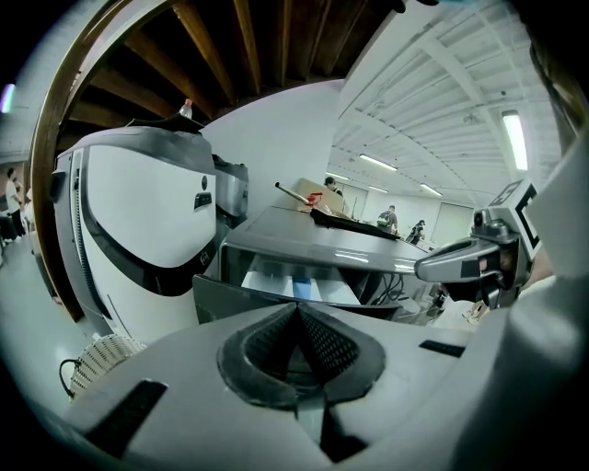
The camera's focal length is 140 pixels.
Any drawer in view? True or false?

true

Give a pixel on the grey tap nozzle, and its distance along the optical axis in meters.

I don't see any grey tap nozzle in this image.

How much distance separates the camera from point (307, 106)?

approx. 1.21 metres

